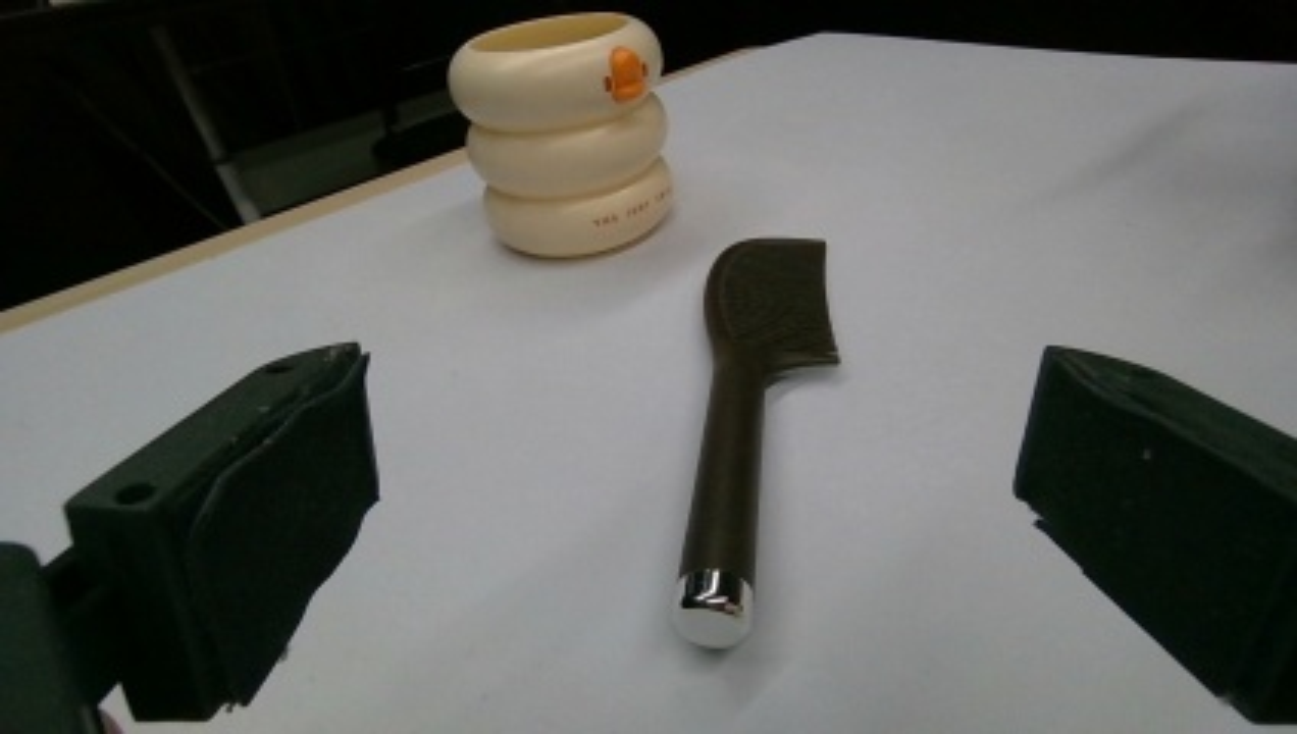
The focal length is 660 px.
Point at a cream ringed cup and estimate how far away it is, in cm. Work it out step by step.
Location: (567, 139)
Opposite edges: (468, 152), (665, 120)
Size in pixels = sqrt((665 - 468)^2 + (152 - 120)^2) = 200 px
Real size ≈ 9.5 cm
Distance from the camera = focal length * real size / size in pixels = 660 * 9.5 / 200 = 31.4 cm
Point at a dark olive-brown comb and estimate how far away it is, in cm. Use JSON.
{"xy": [757, 380], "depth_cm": 22.1}
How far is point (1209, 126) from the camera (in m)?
0.383
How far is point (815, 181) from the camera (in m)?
0.376
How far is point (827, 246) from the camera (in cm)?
31.4
